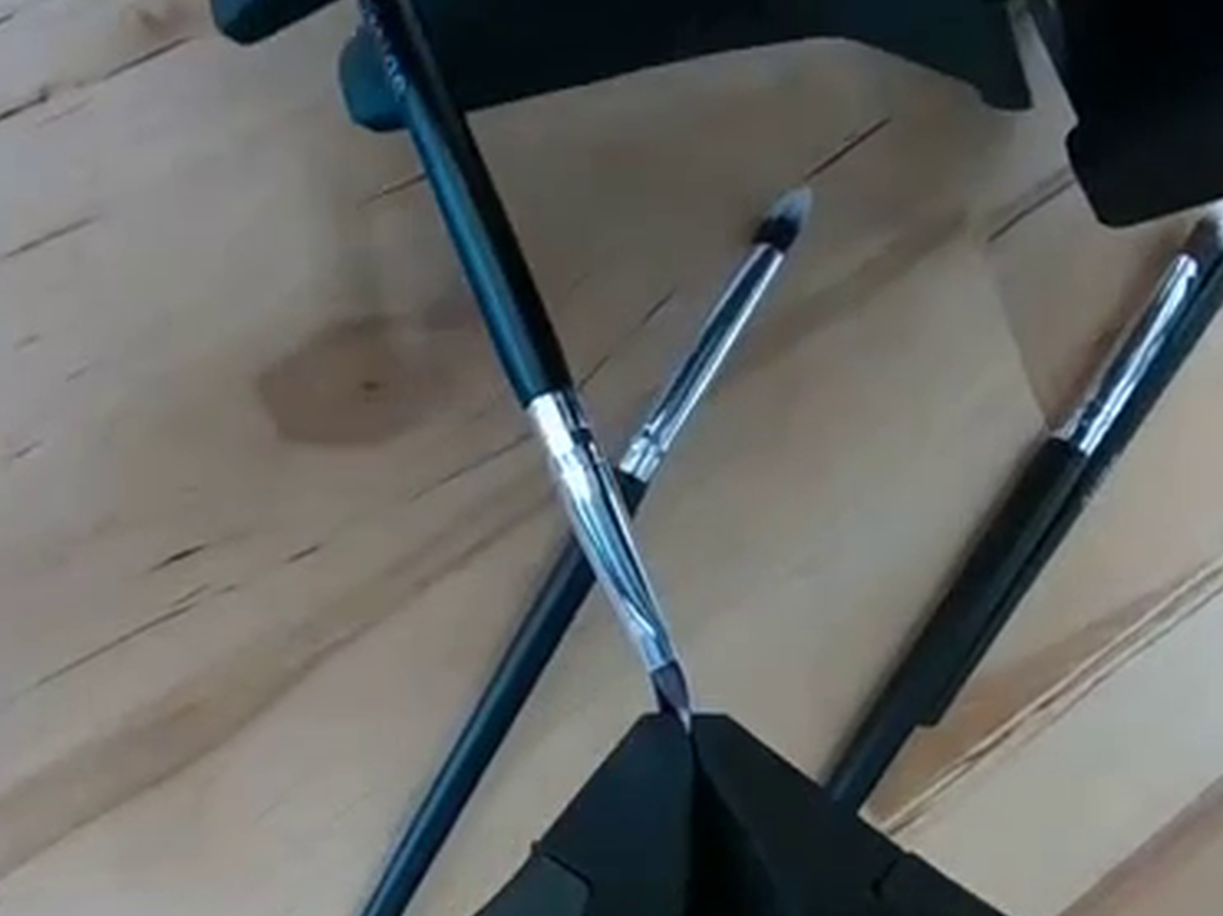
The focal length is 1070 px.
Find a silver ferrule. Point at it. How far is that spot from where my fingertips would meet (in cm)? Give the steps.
Where the fingertips would meet: at (701, 772), depth ~ 11.0 cm
Silver ferrule: at (743, 294), depth ~ 16.5 cm
Ahead = object depth - fingertip depth = 16.5 - 11.0 = 5.5 cm
Right of the fingertips ~ 1.2 cm
Down from the fingertips ~ -6.4 cm
Total distance = sqrt(ahead**2 + right**2 + down**2) = sqrt(5.5**2 + 1.2**2 + (-6.4)**2) = 8.5 cm
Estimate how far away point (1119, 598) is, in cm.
20.3
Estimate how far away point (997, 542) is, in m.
0.189
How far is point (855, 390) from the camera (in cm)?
17.6
